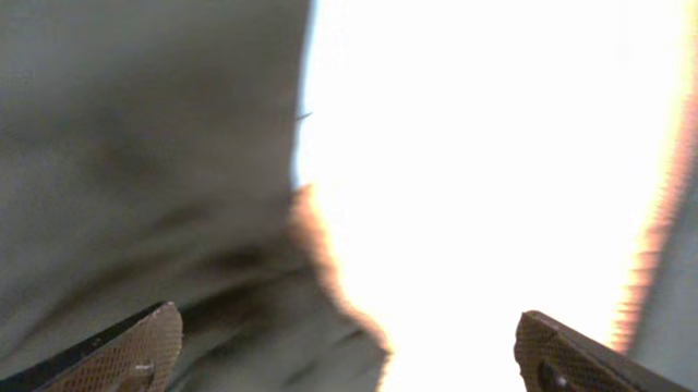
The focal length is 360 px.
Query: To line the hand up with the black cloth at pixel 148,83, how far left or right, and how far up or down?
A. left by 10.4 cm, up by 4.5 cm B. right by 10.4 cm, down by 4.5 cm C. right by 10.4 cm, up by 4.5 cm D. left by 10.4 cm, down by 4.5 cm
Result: A.
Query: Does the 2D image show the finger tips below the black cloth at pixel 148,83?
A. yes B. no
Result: A.
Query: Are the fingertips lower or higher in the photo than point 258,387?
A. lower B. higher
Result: B.
